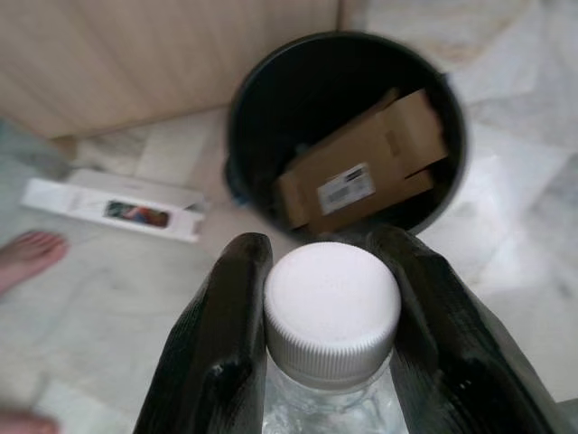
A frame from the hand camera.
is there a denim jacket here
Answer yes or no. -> no
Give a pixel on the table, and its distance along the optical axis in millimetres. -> can't see any table
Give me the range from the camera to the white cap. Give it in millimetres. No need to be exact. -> 73 mm
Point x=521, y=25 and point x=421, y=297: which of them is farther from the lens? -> point x=521, y=25
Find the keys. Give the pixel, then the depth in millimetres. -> not in the image
